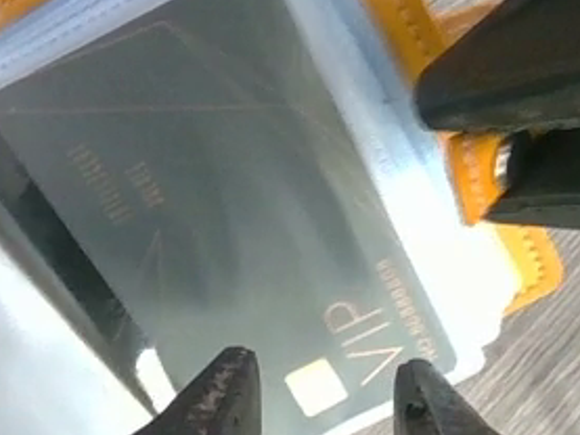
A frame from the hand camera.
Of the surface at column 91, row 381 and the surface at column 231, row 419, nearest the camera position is the surface at column 231, row 419.
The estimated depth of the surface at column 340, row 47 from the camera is 6 in.
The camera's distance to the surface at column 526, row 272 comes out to 7 in.
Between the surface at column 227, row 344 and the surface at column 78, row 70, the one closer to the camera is the surface at column 78, row 70.
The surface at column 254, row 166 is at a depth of 6 in.
